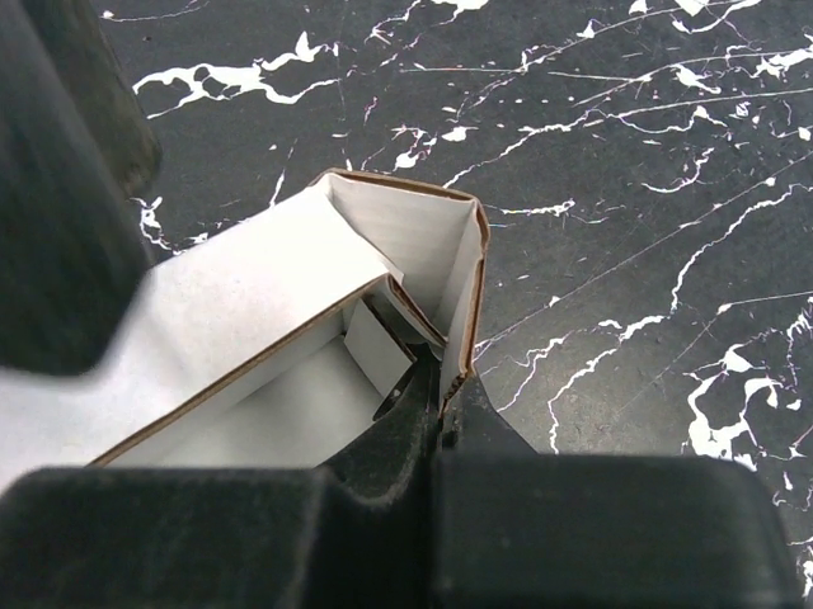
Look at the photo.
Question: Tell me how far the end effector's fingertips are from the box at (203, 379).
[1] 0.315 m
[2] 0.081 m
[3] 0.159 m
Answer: [2]

